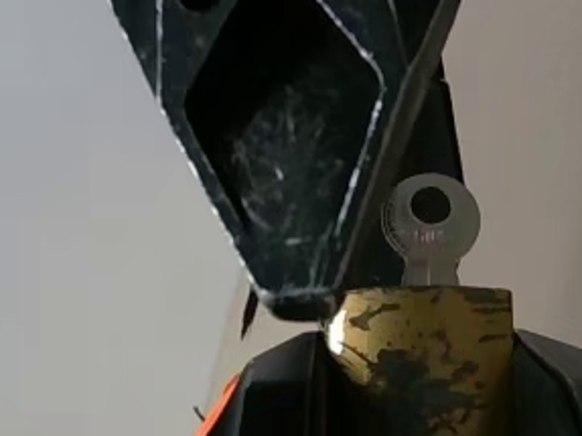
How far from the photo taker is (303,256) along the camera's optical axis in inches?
3.29

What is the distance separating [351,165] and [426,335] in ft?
0.070

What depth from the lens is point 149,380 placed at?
1.904 feet

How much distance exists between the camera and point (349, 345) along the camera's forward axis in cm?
8.6

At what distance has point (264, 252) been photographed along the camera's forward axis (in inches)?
3.28

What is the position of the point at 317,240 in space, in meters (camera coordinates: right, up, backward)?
(0.003, -0.002, -0.083)

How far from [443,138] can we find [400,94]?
4.5 centimetres

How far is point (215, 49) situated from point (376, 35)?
0.55 inches

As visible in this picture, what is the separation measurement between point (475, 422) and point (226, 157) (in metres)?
0.039

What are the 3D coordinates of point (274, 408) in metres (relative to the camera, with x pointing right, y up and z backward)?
(-0.002, -0.018, -0.074)

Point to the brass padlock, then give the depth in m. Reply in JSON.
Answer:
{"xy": [420, 374], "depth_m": 0.085}

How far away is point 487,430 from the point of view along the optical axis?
86mm

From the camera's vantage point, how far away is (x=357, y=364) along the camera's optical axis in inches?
3.38

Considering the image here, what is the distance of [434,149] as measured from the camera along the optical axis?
11.3 centimetres

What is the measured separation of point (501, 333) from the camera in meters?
0.088

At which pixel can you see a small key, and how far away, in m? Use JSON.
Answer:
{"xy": [430, 222], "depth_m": 0.097}
